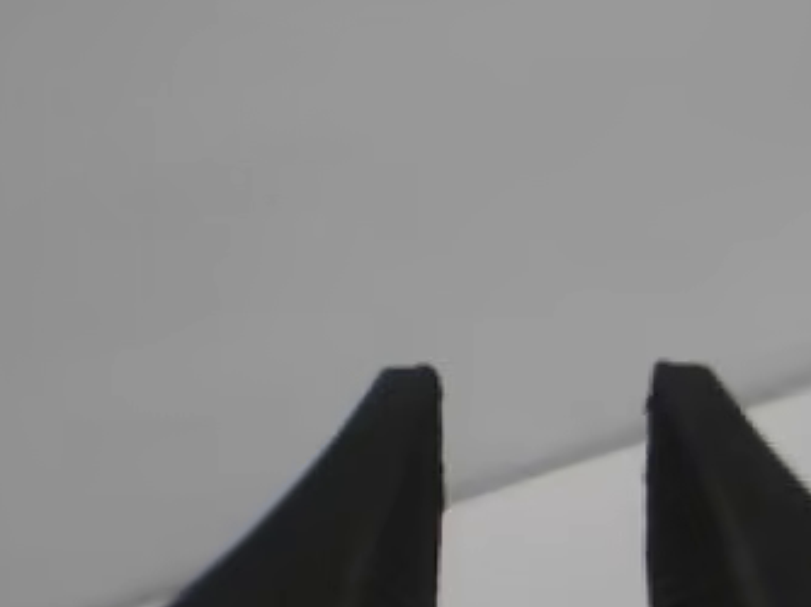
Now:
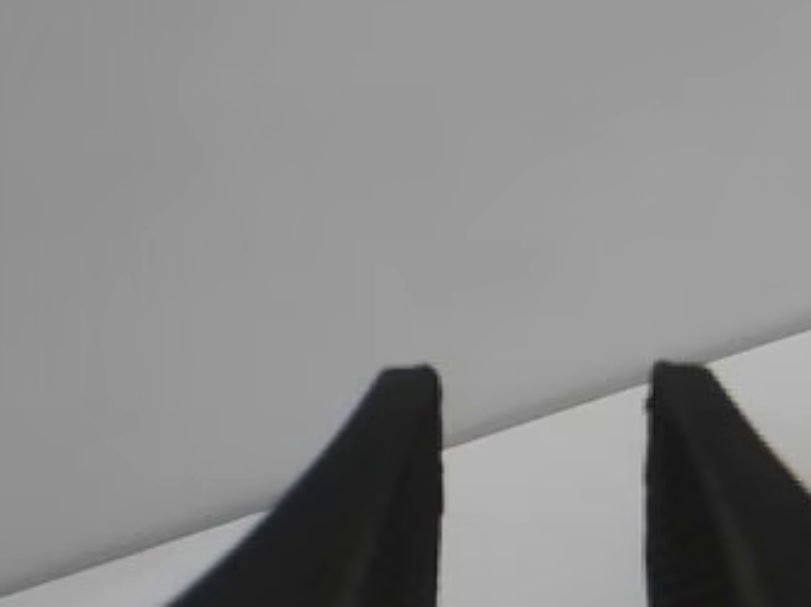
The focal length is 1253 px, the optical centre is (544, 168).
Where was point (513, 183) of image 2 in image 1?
[667, 172]
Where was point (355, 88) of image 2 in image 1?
[505, 79]
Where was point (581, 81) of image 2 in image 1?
[737, 65]
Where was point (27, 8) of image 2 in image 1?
[182, 9]
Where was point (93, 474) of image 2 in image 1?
[254, 470]
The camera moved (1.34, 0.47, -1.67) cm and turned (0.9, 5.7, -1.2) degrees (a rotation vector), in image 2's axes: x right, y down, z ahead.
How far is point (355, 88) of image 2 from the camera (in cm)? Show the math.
In image 1: (505, 79)
Lens distortion: small
Without the rotation = (505, 79) rotated by (-0.9, -5.7, 1.2) degrees = (381, 96)
Disparity in x = 381 - 355 = 26 px
Pixels from centre = 381 - 544 = -163 px
Depth = (focal length * move right - pixels from centre * move ahead) / disparity = (1253 * 1.34 - (-163) * (-1.67)) / 26 = (1679.02 - 272.21) / 26 = 1406.81 / 26 = 54.1 cm
